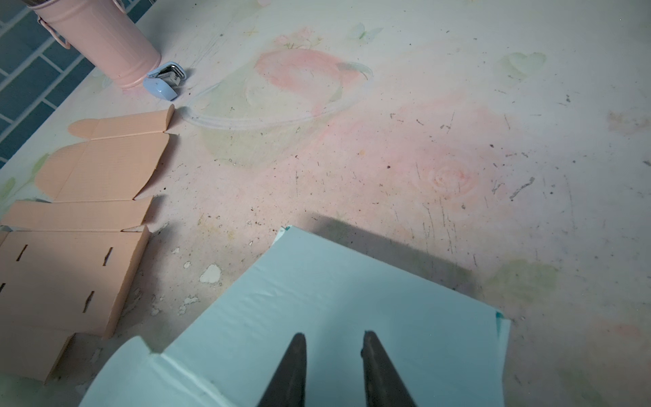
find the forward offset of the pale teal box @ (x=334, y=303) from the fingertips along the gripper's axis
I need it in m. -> 0.030
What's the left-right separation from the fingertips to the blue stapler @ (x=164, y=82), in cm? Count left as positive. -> +23.9
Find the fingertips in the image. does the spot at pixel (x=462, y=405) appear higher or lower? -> lower
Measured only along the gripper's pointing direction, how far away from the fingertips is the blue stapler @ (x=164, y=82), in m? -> 0.319
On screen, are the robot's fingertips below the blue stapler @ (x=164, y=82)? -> yes
